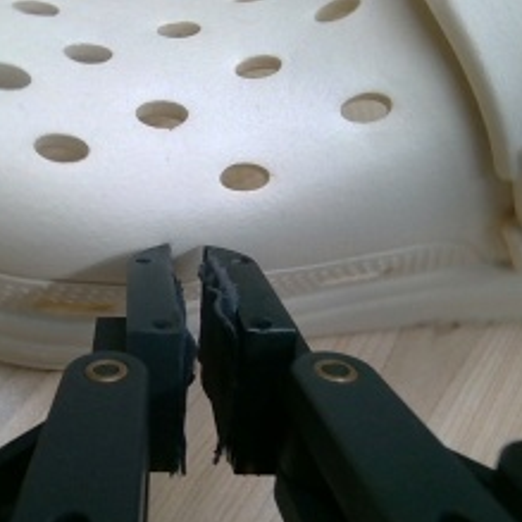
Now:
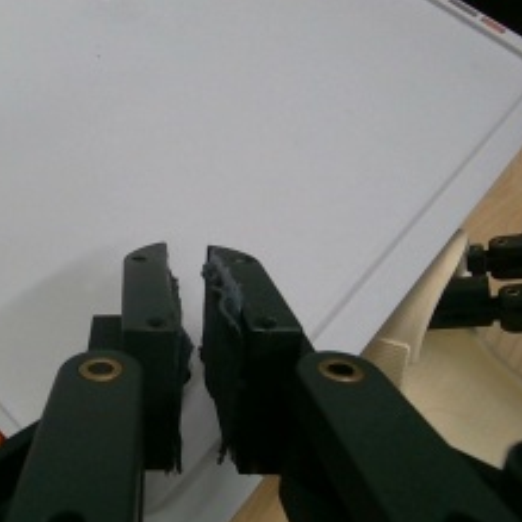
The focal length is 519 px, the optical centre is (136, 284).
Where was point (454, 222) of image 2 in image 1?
moved
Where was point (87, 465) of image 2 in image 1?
on the gripper
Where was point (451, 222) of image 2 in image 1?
moved
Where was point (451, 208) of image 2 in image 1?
out of view
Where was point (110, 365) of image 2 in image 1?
on the gripper
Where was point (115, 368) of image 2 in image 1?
on the gripper
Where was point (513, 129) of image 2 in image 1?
out of view
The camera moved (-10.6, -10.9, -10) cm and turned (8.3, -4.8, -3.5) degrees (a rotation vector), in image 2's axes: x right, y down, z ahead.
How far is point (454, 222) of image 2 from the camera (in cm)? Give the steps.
In image 1: it moved, so can't triangulate
Estimated depth ≈ 14.0 cm
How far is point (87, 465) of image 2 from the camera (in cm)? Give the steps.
In image 1: it moves with the camera, so can't triangulate
Estimated depth ≈ 5.6 cm
